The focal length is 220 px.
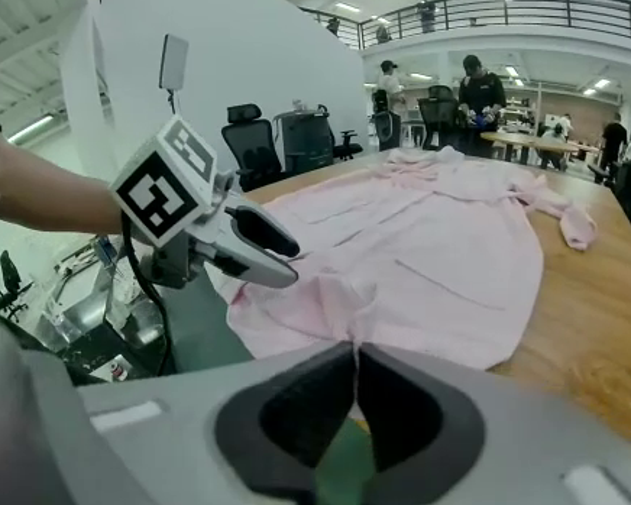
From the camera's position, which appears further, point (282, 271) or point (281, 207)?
point (281, 207)

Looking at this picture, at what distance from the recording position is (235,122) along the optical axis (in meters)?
1.859

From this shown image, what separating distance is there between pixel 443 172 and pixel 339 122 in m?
3.483

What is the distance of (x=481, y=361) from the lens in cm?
15.1

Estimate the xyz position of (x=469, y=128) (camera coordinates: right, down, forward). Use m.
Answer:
(1.634, -1.361, 1.767)

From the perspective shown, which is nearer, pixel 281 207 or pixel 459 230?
pixel 459 230

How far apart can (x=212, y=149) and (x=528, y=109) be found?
5.555 meters

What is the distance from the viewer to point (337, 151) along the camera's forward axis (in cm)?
324.4

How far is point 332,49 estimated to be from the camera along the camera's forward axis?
110.24 inches

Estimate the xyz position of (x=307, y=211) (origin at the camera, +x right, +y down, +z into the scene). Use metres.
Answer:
(-0.019, -0.089, 0.479)

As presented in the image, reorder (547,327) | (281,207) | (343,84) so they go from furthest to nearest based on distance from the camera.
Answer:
1. (343,84)
2. (281,207)
3. (547,327)

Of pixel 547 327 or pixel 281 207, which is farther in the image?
pixel 281 207

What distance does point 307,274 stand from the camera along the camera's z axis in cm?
29.2

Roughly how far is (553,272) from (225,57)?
10.852 ft

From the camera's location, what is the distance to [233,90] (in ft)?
7.357

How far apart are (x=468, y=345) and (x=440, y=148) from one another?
8.140 ft

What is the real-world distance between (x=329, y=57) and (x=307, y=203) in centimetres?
384.6

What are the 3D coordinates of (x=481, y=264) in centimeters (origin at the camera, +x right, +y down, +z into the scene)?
(22.1, 1.9, 24.1)

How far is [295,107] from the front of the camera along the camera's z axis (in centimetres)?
243.7

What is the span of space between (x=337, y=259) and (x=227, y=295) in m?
0.165

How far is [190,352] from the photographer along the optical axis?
1.166 meters

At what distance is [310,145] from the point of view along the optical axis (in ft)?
8.128

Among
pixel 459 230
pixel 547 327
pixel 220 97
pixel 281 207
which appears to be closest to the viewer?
pixel 547 327
